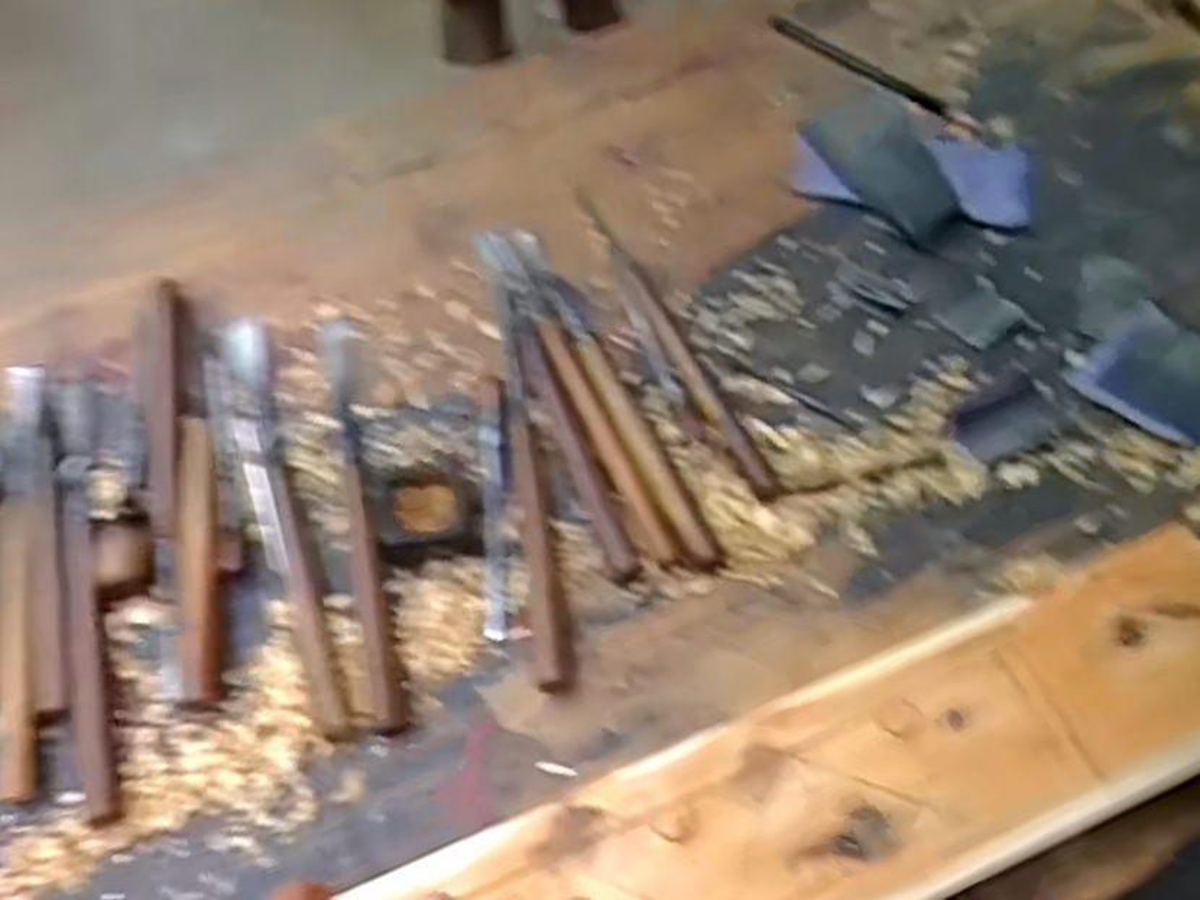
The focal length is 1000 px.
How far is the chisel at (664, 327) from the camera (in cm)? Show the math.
Edges: (576, 193), (772, 499)
Actual span ≈ 21.4 cm
Apparent span = sqrt((772 - 576)^2 + (499 - 193)^2) = 363 px
Depth = focal length * actual span / apparent span = 1000 * 21.4 / 363 = 59.0 cm
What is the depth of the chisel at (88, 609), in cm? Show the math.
Edges: (74, 383), (100, 825)
Actual span ≈ 22.8 cm
Apparent span = sqrt((100 - 74)^2 + (825 - 383)^2) = 443 px
Depth = focal length * actual span / apparent span = 1000 * 22.8 / 443 = 51.5 cm
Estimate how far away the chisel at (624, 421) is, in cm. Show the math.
Edges: (506, 237), (699, 568)
Actual span ≈ 21.6 cm
Apparent span = sqrt((699 - 506)^2 + (568 - 237)^2) = 383 px
Depth = focal length * actual span / apparent span = 1000 * 21.6 / 383 = 56.4 cm
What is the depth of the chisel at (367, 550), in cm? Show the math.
Edges: (338, 320), (393, 733)
Actual span ≈ 22.2 cm
Apparent span = sqrt((393 - 338)^2 + (733 - 320)^2) = 417 px
Depth = focal length * actual span / apparent span = 1000 * 22.2 / 417 = 53.2 cm
